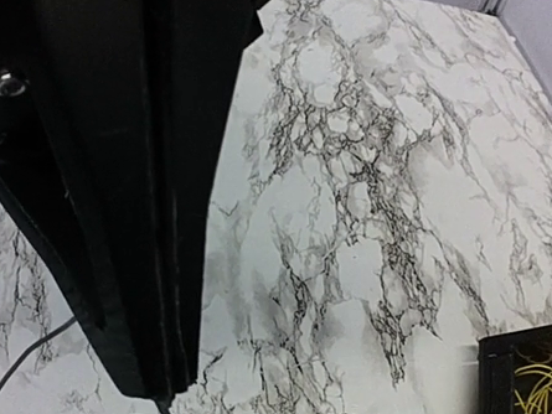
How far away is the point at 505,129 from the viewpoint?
0.47m

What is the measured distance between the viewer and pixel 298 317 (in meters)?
0.32

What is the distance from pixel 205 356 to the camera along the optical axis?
0.29m

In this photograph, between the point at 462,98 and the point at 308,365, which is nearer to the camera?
the point at 308,365

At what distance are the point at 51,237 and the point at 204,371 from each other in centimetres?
23.3

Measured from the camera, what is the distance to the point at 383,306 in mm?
331

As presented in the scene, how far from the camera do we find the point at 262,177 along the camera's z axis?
381mm

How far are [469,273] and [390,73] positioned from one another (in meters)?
0.26

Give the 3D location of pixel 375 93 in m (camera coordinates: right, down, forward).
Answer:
(0.113, -0.127, 0.463)

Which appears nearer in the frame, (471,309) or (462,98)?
(471,309)

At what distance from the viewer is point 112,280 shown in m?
0.07

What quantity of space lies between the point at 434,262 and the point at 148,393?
33.1 centimetres

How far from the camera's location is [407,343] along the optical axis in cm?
31.7

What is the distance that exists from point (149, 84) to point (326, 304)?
0.921ft

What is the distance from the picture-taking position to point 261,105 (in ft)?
1.41

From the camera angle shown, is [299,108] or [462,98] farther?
[462,98]

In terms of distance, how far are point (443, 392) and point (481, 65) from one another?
17.39 inches

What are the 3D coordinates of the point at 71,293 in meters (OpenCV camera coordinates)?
(-0.042, 0.018, 0.081)

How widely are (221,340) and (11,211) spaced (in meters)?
0.24

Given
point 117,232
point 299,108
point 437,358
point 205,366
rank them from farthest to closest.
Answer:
point 299,108, point 437,358, point 205,366, point 117,232

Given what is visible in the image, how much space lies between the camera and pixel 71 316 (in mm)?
291

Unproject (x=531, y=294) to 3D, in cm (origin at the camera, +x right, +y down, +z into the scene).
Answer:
(24.6, 7.9, 35.5)

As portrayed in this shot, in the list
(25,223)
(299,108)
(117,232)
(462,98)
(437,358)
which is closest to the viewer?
(117,232)
